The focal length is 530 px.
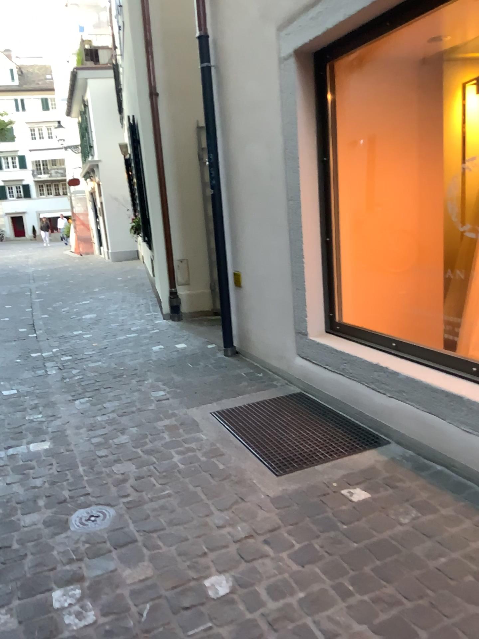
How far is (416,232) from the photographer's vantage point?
11.7 feet

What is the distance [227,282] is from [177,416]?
146 centimetres

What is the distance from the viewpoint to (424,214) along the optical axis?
11.7 ft

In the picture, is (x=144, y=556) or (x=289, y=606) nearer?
(x=289, y=606)

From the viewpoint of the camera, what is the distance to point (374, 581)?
5.60ft

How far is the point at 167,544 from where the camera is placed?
2.00 m

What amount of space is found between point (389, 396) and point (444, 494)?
1.98ft

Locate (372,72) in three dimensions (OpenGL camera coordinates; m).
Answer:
(0.81, 1.45, -3.21)

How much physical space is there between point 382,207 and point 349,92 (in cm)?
73

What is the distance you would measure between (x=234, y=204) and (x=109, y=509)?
254 cm

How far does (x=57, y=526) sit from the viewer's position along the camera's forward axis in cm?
215

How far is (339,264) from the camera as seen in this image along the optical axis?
3.36m

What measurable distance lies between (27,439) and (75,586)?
1.43 m

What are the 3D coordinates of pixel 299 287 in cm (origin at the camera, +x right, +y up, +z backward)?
(39, 16, -339)

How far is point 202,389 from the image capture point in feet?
12.2

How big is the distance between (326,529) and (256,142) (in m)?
2.55

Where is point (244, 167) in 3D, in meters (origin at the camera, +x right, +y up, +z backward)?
(0.04, 1.05, -3.85)

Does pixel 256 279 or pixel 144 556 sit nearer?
pixel 144 556

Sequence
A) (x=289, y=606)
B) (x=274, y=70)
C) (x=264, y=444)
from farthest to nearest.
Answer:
(x=274, y=70), (x=264, y=444), (x=289, y=606)

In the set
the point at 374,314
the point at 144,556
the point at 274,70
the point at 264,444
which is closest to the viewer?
the point at 144,556

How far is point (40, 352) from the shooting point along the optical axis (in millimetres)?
4988

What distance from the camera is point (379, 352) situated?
2855 millimetres

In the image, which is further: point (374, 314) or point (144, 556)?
point (374, 314)
